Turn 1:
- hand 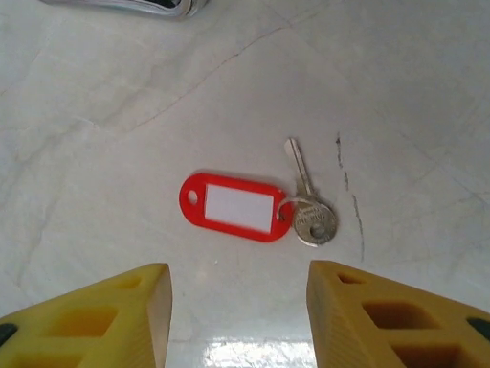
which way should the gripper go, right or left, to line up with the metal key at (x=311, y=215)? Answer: right
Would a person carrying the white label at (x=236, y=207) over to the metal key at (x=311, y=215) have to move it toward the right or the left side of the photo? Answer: right
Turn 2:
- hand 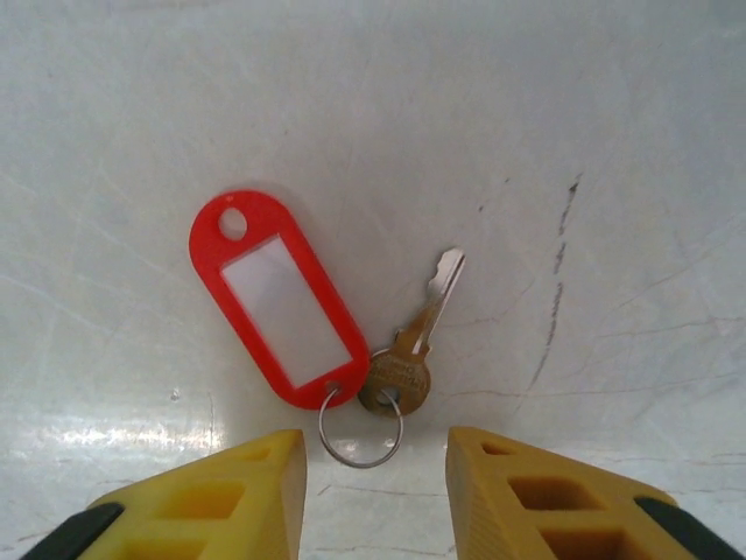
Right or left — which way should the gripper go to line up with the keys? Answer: left
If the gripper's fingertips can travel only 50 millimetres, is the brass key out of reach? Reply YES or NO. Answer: NO
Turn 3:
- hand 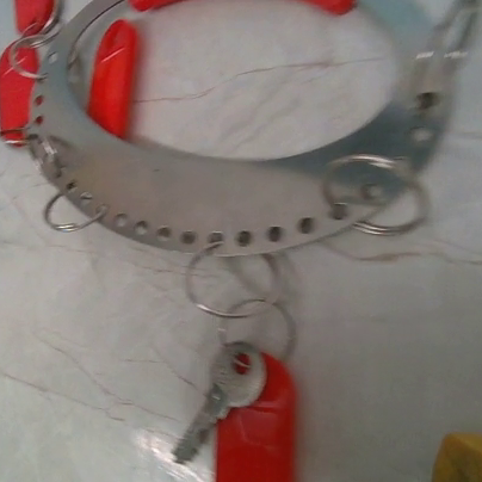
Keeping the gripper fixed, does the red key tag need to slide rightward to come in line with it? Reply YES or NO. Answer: NO
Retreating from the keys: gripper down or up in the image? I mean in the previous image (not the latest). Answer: down
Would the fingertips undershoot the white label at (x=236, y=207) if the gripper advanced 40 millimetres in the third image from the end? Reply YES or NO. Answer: YES
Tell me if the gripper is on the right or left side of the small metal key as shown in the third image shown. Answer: left
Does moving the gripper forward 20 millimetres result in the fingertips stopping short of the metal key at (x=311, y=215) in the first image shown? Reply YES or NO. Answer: YES
